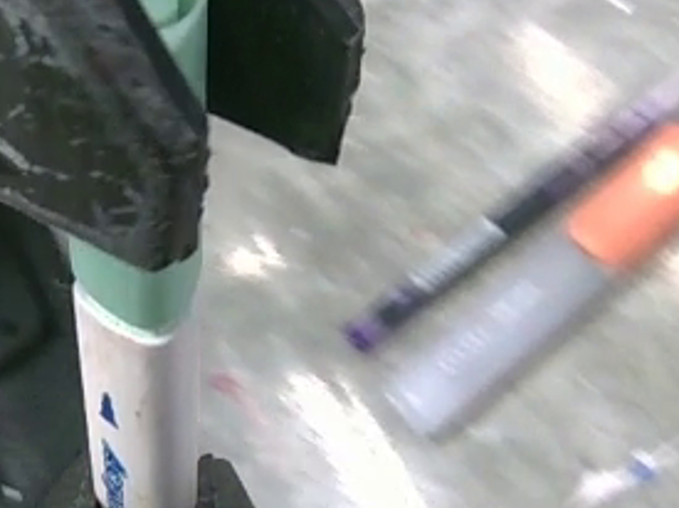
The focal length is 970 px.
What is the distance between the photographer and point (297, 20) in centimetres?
7.5

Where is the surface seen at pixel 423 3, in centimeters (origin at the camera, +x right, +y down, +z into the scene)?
(2.7, -8.5, 35.2)

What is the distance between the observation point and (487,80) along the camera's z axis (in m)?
0.337

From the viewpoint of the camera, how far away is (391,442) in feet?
1.033

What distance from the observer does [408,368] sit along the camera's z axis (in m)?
0.311

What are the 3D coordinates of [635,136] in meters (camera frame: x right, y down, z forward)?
(0.086, -0.034, 0.310)

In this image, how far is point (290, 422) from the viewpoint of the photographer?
32.7cm

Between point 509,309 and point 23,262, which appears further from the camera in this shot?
point 23,262

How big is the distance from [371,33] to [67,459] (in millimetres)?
189

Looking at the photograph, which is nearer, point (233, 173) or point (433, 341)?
point (433, 341)

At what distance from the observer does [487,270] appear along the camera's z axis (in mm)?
319

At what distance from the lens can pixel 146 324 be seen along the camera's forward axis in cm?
9.3

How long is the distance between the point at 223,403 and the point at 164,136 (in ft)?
0.910

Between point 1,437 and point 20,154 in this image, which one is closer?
point 20,154

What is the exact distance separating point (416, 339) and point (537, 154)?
0.069m

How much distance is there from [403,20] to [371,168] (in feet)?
0.176

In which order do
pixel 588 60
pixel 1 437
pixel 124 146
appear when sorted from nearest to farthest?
pixel 124 146 < pixel 588 60 < pixel 1 437

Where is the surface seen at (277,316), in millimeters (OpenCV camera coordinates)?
(-22, 22, 338)

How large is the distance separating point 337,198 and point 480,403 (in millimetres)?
86

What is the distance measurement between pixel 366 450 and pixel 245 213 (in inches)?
3.80

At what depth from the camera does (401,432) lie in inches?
12.38

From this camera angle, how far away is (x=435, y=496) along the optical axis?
30.6 cm

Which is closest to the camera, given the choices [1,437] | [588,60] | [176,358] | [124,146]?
[124,146]
